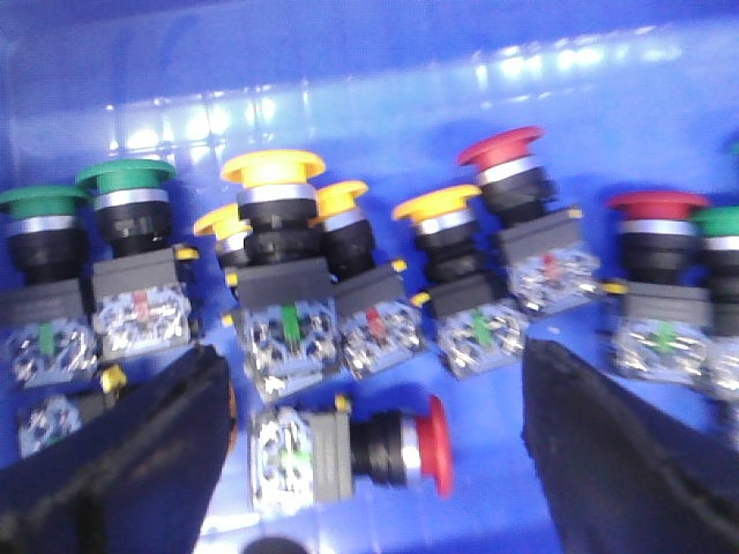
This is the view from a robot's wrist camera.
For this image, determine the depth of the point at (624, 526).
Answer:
roughly 0.074 m
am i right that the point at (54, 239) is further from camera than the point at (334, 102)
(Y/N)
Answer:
N
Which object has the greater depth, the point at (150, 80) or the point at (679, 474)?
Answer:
the point at (150, 80)
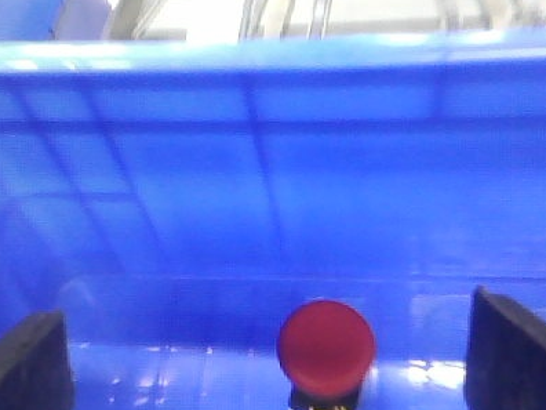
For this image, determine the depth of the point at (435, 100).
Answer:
roughly 0.240 m
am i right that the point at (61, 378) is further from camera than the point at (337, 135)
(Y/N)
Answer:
N
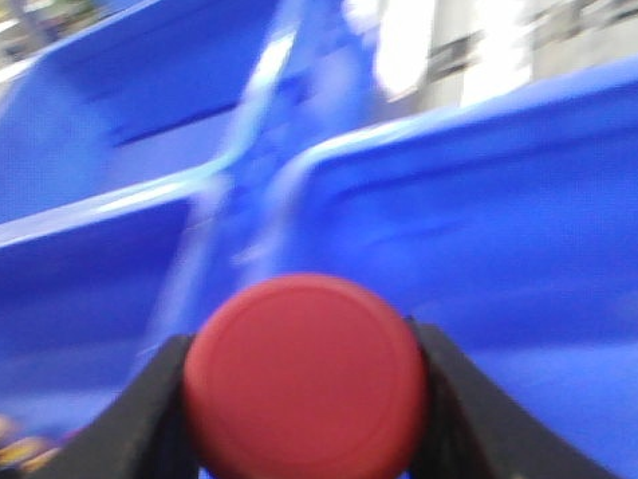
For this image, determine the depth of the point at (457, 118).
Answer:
roughly 0.338 m
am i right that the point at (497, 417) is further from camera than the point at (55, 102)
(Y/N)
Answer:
N
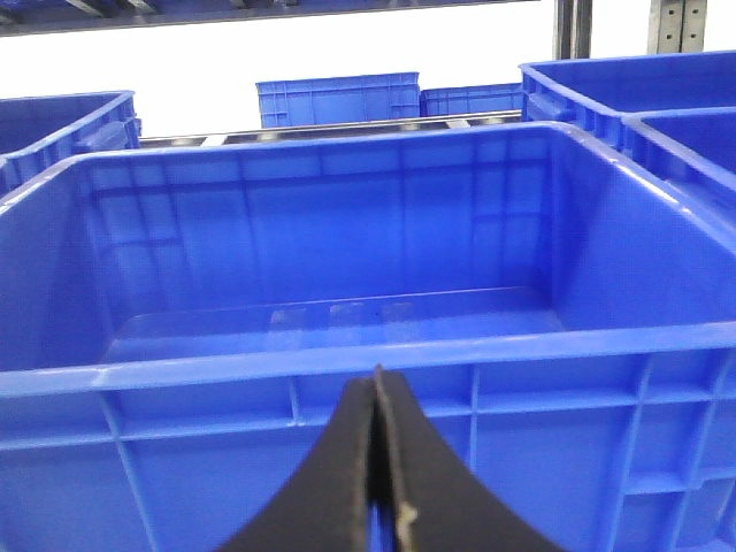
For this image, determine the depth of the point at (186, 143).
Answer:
roughly 1.088 m
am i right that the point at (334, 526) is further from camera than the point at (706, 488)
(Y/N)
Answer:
N
